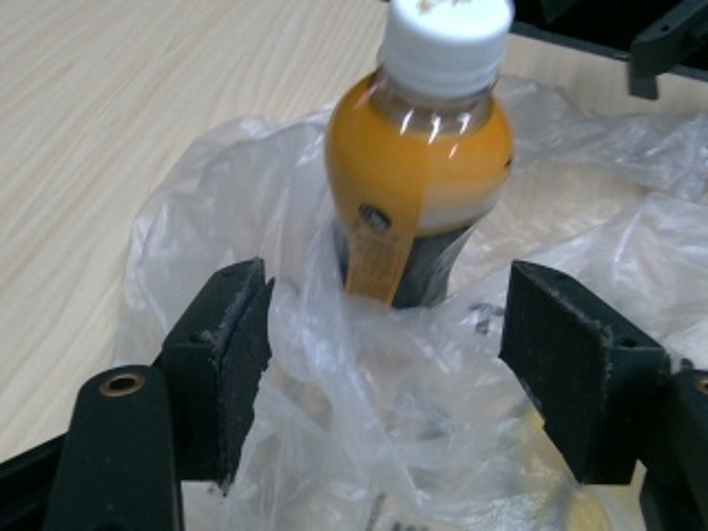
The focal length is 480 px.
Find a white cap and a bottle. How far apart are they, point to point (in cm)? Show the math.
White cap: at (443, 34), depth ≈ 10.7 cm
Bottle: at (419, 133), depth ≈ 12.7 cm
Offset across the image ≈ 1.7 cm
Depth offset = 12.7 - 10.7 = 2.0 cm
Total distance = √(offset across the image² + depth offset²) = √(1.7² + 2.0²) = 2.6 cm
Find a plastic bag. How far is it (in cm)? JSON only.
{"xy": [436, 417], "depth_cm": 20.6}
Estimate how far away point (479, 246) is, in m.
0.27
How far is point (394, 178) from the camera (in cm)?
13.4
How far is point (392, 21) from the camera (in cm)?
11.2
